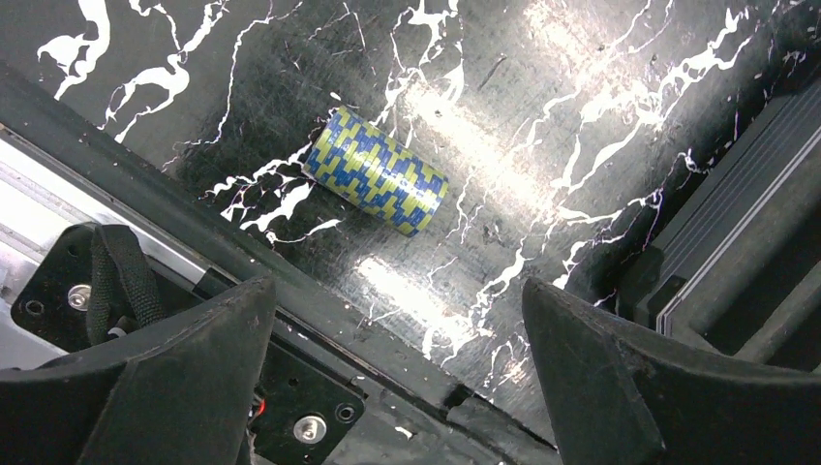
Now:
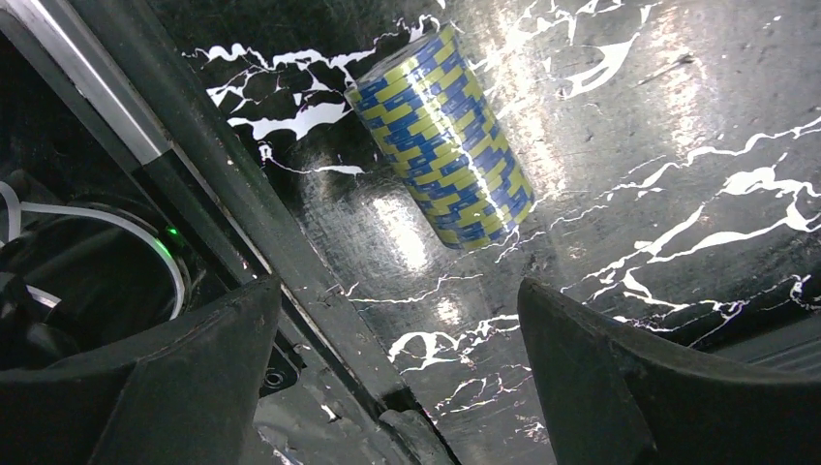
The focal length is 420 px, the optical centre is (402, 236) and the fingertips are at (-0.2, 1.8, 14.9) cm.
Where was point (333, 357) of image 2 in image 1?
[389, 382]
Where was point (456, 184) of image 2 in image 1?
[389, 189]
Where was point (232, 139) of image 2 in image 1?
[247, 241]
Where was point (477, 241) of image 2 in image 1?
[424, 220]
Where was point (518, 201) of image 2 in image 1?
[435, 183]
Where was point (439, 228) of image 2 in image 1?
[397, 226]
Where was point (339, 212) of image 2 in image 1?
[336, 256]
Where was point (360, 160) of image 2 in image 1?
[333, 213]
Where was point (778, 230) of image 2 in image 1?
[641, 128]
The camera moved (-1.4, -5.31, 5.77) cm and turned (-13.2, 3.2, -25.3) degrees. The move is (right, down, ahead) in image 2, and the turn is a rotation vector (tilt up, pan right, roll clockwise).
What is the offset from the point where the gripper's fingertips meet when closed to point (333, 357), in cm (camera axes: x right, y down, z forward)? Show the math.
Same point in image 1: (389, 382)
Lens distortion: small
With the camera's turn undone = (389, 382) rotated by (13.2, -3.2, 25.3) degrees = (329, 260)
Disparity in y = 260 − 357 = -97 px
Pixels from centre = 260 − 236 = 24 px
Depth = (focal length × move down − pixels from centre × move ahead) ÷ disparity = (420 × (-5.31) − 24 × 5.77) ÷ (-97) = (-2230.2 − 138.48) ÷ (-97) = -2368.68 ÷ (-97) = 24.4 cm
Right of the camera = (x − centre x) × depth ÷ focal length = (333 − 402) × 24.4 ÷ 420 = -4.0 cm
Down from the camera = (y − centre y) × depth ÷ focal length = (357 − 236) × 24.4 ÷ 420 = 7.0 cm
From the fingertips = (right, down, depth) − fingertips = (-4.0, 7.0, 24.4) − (-0.2, 1.8, 14.9) = (-3.8, 5.2, 9.5) cm
Between the fingers? no
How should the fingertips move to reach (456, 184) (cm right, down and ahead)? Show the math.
Same point in image 1: (389, 189)
Lens distortion: small
With the camera's turn undone = (389, 189) rotated by (13.2, -3.2, 25.3) degrees = (409, 83)
Disparity in y = 83 − 184 = -101 px
Pixels from centre = 83 − 236 = -153 px
Depth = (focal length × move down − pixels from centre × move ahead) ÷ disparity = (420 × (-5.31) − (-153) × 5.77) ÷ (-101) = (-2230.2 − (-882.81)) ÷ (-101) = -1347.39 ÷ (-101) = 13.3 cm
Right of the camera = (x − centre x) × depth ÷ focal length = (456 − 402) × 13.3 ÷ 420 = 1.7 cm
Down from the camera = (y − centre y) × depth ÷ focal length = (184 − 236) × 13.3 ÷ 420 = -1.6 cm
From the fingertips = (right, down, depth) − fingertips = (1.7, -1.6, 13.3) − (-0.2, 1.8, 14.9) = (1.9, -3.4, -1.6) cm
Between the fingers? no
